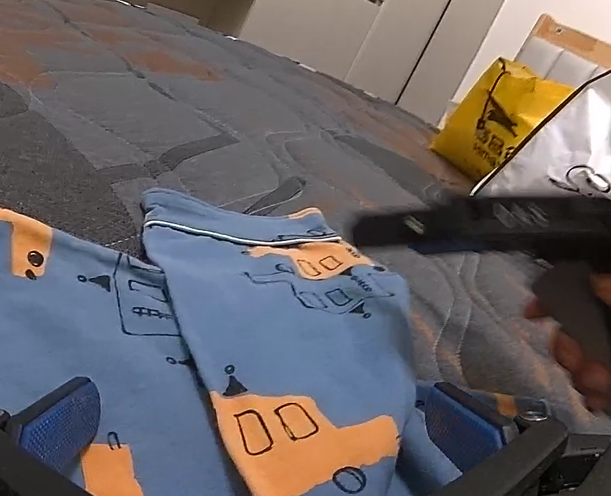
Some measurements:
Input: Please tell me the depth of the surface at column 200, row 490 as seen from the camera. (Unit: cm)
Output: Somewhere near 13.6 centimeters.
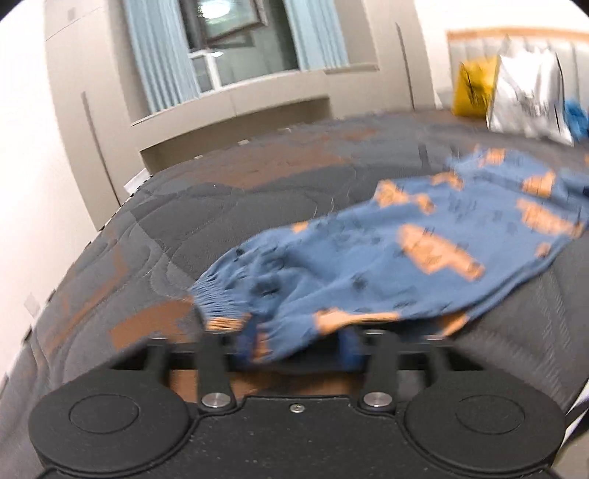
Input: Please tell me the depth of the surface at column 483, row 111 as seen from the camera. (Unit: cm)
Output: Somewhere near 80.9 centimeters.
